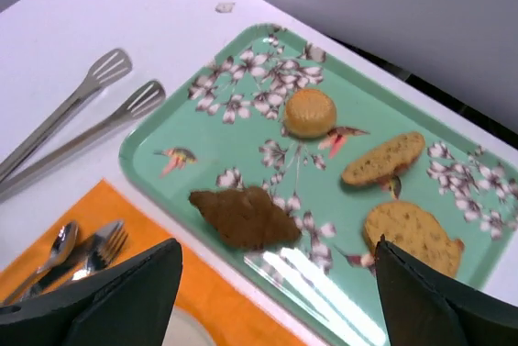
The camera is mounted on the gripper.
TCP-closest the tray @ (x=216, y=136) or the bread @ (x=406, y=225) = bread
